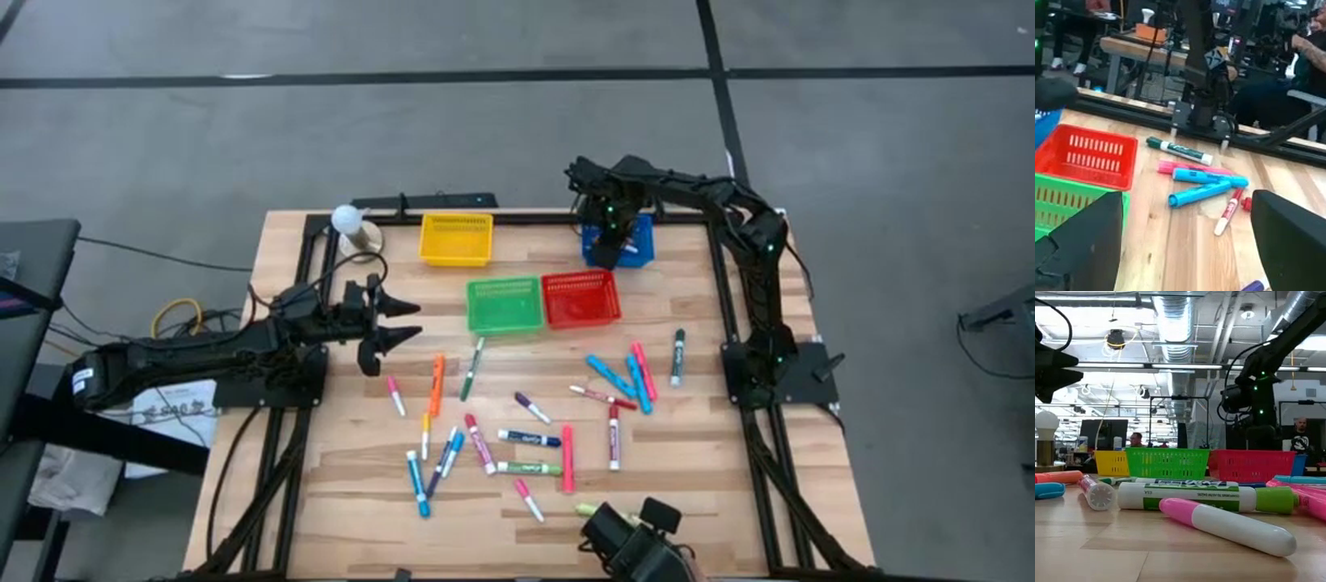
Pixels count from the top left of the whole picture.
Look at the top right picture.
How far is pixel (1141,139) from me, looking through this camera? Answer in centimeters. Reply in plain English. Pixel (1141,139) lies at roughly 67 centimeters from the camera.
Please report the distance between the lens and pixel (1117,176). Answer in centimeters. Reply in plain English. From the viewpoint of this photo, pixel (1117,176) is 50 centimeters away.
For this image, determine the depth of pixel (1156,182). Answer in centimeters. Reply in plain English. Along the camera's viewing axis, pixel (1156,182) is 52 centimeters out.
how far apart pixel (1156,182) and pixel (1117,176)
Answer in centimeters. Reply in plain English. Measured in 3D, the distance from pixel (1156,182) to pixel (1117,176) is 6 centimeters.
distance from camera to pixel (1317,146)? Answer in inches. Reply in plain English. The estimated depth of pixel (1317,146) from the camera is 32 inches.
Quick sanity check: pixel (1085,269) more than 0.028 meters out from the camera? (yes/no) Yes
